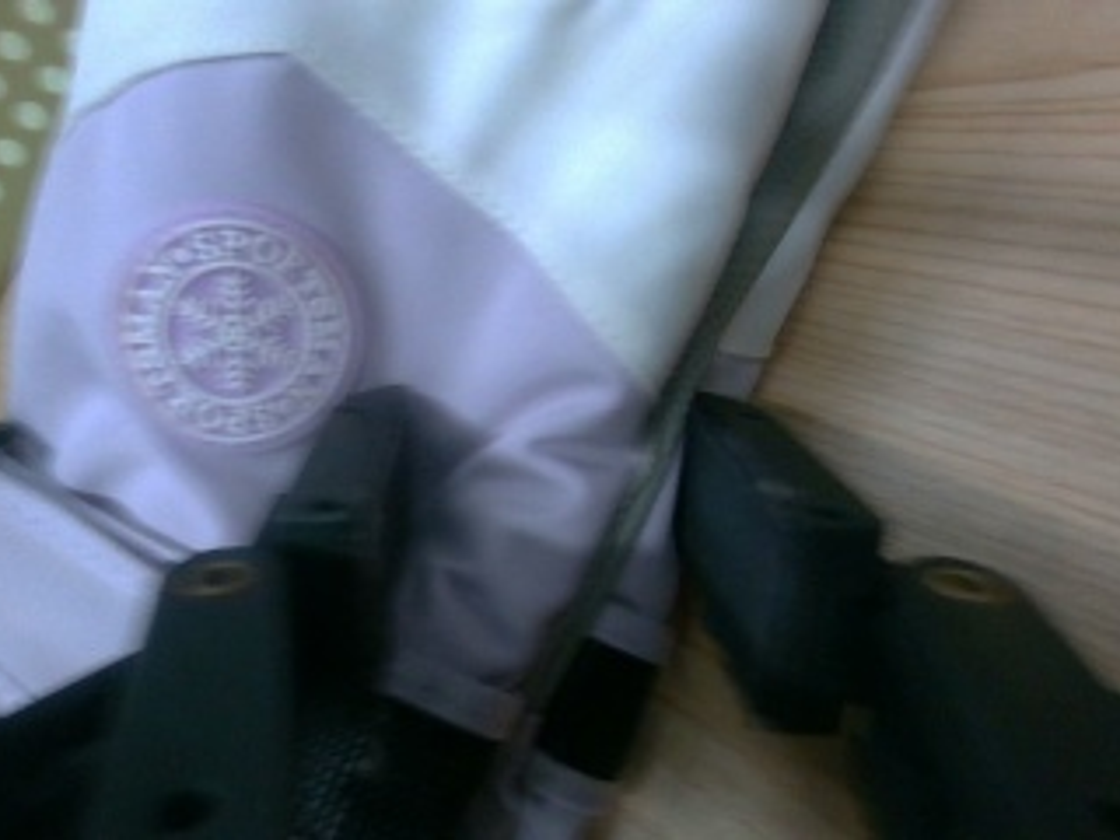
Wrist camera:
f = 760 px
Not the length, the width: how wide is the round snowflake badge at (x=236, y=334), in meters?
Approximately 0.030 meters
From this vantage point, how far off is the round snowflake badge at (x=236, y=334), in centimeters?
Approximately 10.0 centimeters
